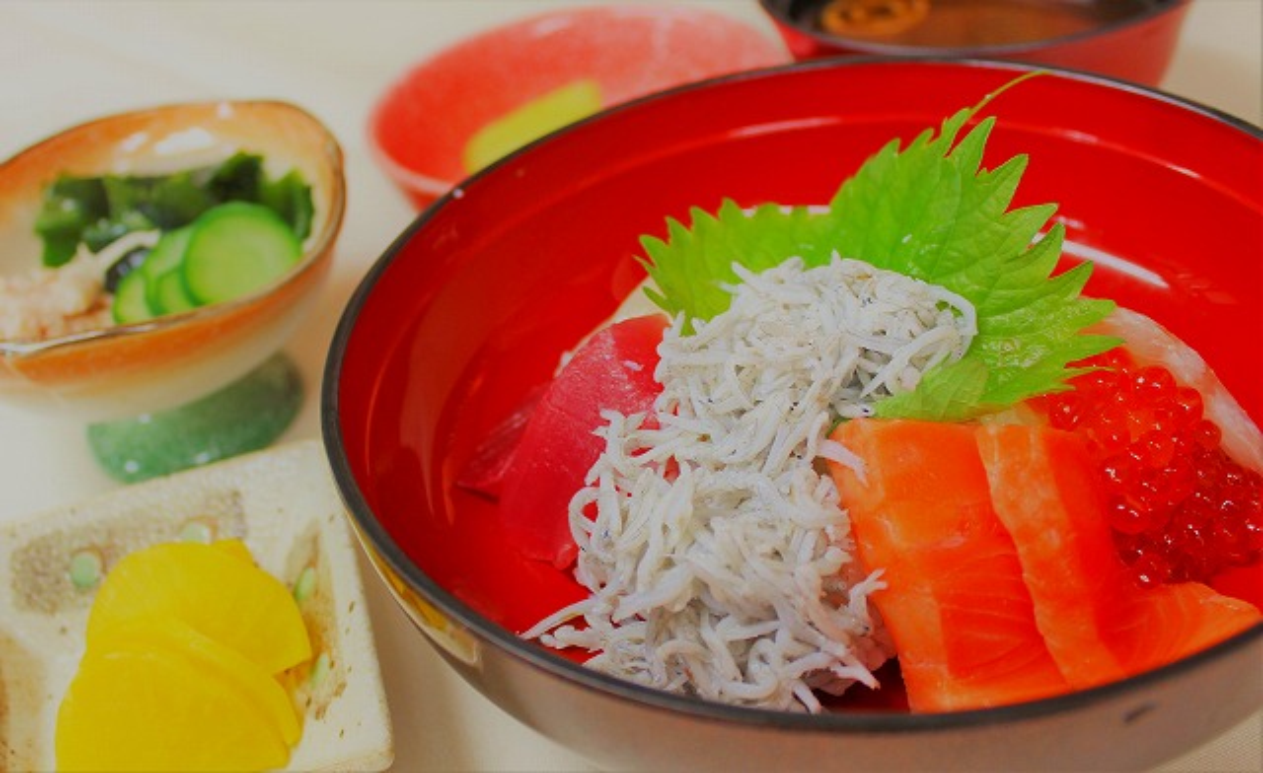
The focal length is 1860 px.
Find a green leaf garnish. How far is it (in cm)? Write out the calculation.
Pixel: (926, 245)
Edge pixels: (646, 237), (1112, 304)
Apparent size = sqrt((1112 - 646)**2 + (304 - 237)**2) = 471 px
Real size ~ 8.2 cm
Distance from the camera = focal length * real size / apparent size = 1860 * 8.2 / 471 = 32.4 cm
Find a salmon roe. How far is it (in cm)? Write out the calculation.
Pixel: (1163, 472)
Edge pixels: (1088, 359), (1226, 568)
Apparent size = sqrt((1226 - 1088)**2 + (568 - 359)**2) = 250 px
Real size ~ 4.0 cm
Distance from the camera = focal length * real size / apparent size = 1860 * 4.0 / 250 = 29.8 cm
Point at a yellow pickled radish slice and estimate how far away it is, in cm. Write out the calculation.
Pixel: (206, 600)
Edge pixels: (105, 576), (304, 626)
Apparent size = sqrt((304 - 105)**2 + (626 - 576)**2) = 205 px
Real size ~ 3.8 cm
Distance from the camera = focal length * real size / apparent size = 1860 * 3.8 / 205 = 34.5 cm
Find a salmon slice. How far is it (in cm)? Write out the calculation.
Pixel: (944, 566)
Edge pixels: (883, 421), (1001, 704)
Apparent size = sqrt((1001 - 883)**2 + (704 - 421)**2) = 307 px
Real size ~ 4.6 cm
Distance from the camera = focal length * real size / apparent size = 1860 * 4.6 / 307 = 27.9 cm
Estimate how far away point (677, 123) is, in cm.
37.4
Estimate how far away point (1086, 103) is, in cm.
35.4
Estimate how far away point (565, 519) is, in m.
0.320
